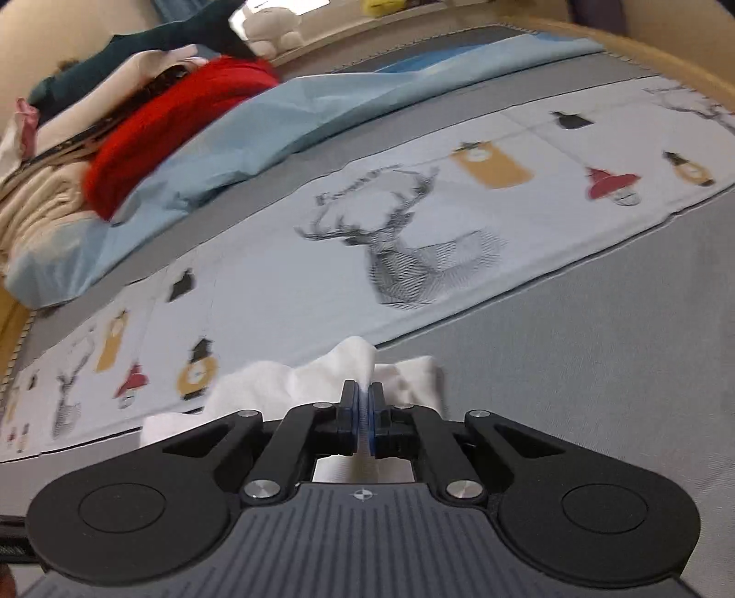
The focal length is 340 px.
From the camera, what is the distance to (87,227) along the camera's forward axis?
70.5cm

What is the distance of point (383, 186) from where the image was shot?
16.42 inches

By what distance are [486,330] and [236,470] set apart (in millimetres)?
214

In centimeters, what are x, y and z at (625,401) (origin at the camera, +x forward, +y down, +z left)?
(16.9, 6.0, -16.9)

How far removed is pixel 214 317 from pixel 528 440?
38.1cm

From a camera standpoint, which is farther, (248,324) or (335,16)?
(335,16)

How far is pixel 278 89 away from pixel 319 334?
0.55 meters

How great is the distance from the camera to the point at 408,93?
565 mm

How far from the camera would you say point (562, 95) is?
42.5cm

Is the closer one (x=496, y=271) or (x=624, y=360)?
(x=624, y=360)

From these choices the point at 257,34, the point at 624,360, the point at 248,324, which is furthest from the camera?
the point at 257,34

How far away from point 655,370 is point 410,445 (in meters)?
0.20

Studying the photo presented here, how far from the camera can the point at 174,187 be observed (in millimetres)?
639

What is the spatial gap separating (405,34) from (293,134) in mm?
781

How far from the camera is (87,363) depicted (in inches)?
18.53

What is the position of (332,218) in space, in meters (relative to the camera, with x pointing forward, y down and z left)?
(0.415, -0.110, 0.039)

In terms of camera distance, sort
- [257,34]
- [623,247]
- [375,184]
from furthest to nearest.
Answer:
[257,34], [375,184], [623,247]

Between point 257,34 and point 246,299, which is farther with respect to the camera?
point 257,34

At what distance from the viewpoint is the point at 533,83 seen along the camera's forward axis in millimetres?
482

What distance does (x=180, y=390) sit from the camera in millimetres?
332

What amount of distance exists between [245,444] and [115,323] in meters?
0.60

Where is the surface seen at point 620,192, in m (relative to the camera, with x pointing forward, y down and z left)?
(0.268, -0.119, -0.265)

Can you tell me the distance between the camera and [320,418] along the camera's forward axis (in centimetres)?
9.6
